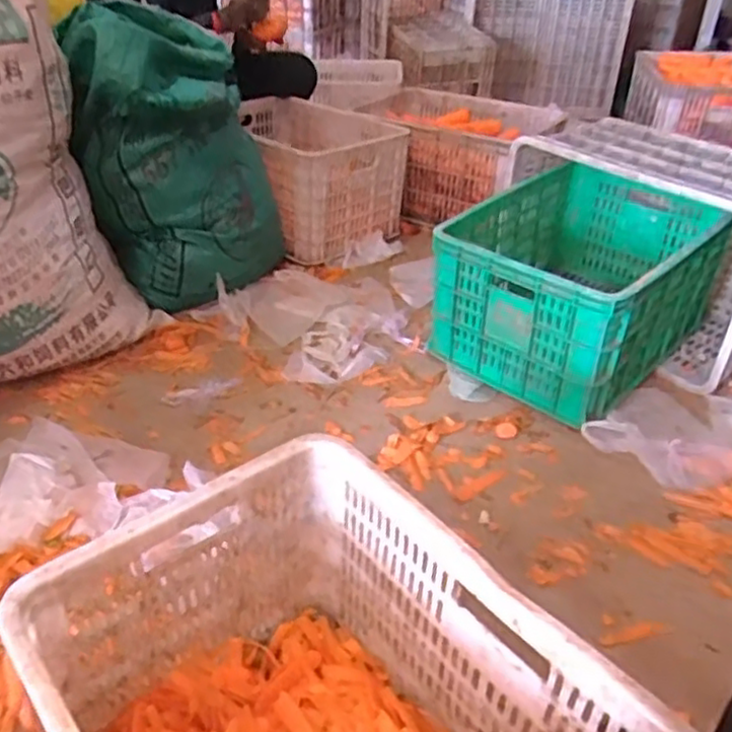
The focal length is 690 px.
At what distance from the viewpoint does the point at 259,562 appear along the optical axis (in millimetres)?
771

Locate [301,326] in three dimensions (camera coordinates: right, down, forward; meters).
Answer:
(-0.134, -0.082, 1.415)

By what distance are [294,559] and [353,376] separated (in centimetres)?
51.7

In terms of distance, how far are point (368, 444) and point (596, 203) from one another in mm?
749

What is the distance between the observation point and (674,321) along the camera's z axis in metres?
1.311

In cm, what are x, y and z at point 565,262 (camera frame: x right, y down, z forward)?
(44.3, -23.6, 159.0)

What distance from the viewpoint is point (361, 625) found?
2.719 ft

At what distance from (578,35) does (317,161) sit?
5.164 ft

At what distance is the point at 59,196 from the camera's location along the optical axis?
3.776 feet

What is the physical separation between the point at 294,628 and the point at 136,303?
77.8 centimetres

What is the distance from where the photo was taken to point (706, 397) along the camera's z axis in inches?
50.27

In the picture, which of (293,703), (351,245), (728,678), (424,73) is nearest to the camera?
(293,703)

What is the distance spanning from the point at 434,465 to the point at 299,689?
0.430m

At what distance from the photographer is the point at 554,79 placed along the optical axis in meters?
2.648

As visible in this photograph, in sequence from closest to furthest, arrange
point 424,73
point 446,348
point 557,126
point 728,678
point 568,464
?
point 728,678 < point 568,464 < point 446,348 < point 557,126 < point 424,73

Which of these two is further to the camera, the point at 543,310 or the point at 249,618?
the point at 543,310

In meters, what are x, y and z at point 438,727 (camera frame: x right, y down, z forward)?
(0.072, 0.369, 0.742)

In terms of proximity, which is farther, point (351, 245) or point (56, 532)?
point (351, 245)

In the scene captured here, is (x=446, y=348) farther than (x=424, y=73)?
No

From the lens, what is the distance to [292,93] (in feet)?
6.505

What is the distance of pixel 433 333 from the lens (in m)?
1.334

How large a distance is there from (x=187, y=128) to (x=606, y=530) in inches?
37.96

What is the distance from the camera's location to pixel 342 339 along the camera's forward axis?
1.361 m
